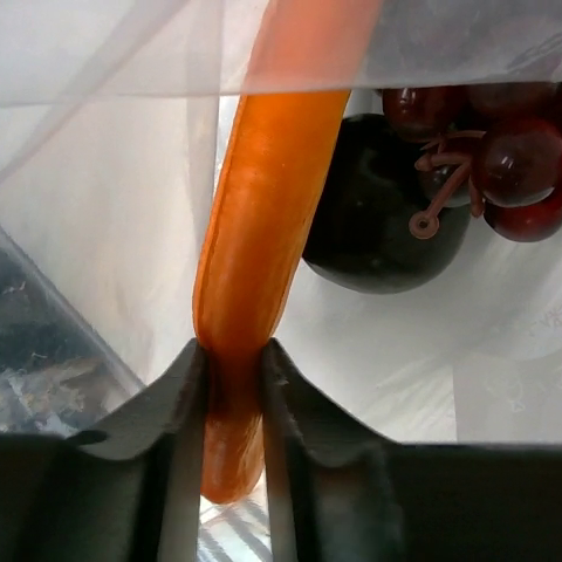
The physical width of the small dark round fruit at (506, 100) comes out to 1.0 cm.
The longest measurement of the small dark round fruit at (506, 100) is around 2.3 cm.
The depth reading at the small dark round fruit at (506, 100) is 14.1 cm.
